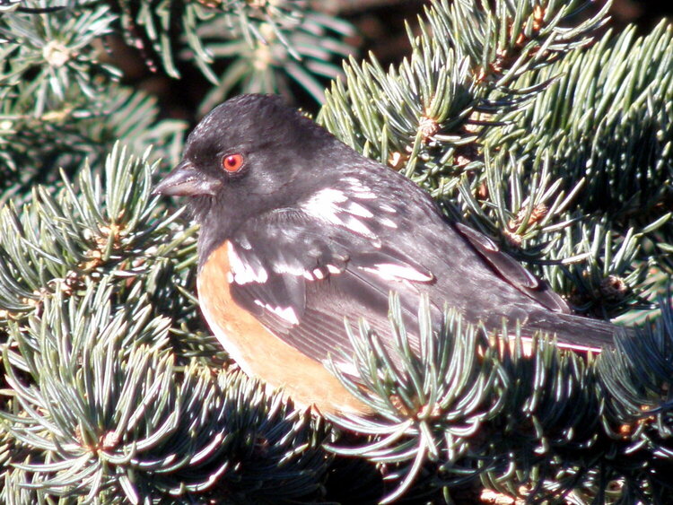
1. Nearer to camera: the spotted towhee, or the point at 610,413?
the point at 610,413
2. Depth reading at the point at 410,190? Use millimeters.
about 350 millimetres
3. What's the additional depth of the point at 216,152 compared with the point at 538,419? Use millimeters.
about 125 millimetres
4. Compute the norm of the vector from the point at 216,152 to the spotted towhee at 335,253. Use millimeters.
about 59 millimetres
